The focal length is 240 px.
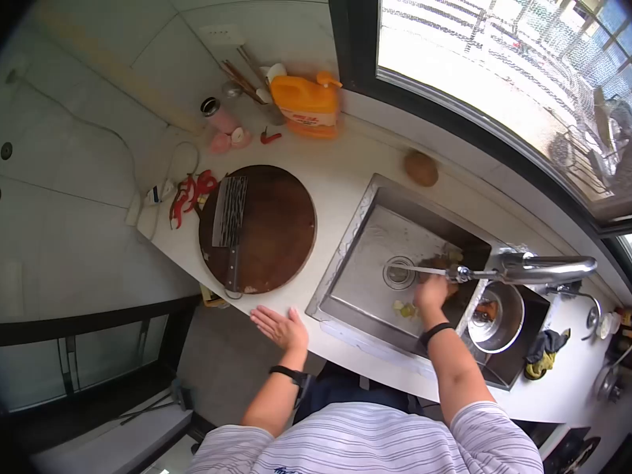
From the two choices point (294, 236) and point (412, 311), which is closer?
point (294, 236)

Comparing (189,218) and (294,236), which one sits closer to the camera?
(294,236)

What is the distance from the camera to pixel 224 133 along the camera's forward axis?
0.668 meters

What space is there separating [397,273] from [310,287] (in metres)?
0.329

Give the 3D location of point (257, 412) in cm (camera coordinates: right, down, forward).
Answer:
(-11.9, 34.5, 37.7)

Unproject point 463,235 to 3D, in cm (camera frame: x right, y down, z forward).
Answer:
(49.9, -0.5, 71.5)

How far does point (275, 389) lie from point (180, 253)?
499mm

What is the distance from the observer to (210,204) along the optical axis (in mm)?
637

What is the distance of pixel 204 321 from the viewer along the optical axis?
1422 millimetres

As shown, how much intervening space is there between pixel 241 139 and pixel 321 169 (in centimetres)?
25.5

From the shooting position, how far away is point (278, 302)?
62.1 centimetres

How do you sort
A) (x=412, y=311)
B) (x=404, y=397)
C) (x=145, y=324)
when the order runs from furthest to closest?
(x=145, y=324), (x=412, y=311), (x=404, y=397)

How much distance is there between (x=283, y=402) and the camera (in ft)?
1.369

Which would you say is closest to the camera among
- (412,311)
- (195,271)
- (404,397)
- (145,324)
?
(404,397)

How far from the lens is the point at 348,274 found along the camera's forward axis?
790mm

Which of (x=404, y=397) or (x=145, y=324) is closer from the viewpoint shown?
(x=404, y=397)

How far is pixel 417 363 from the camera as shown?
21.77 inches

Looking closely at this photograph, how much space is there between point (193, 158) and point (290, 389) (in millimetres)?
724

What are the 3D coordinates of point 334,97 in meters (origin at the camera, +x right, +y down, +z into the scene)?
(0.038, -0.302, 0.463)

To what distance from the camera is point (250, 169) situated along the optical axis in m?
0.641

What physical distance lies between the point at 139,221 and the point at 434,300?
0.972m

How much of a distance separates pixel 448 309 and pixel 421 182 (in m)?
0.411

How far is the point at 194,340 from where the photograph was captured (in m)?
1.430
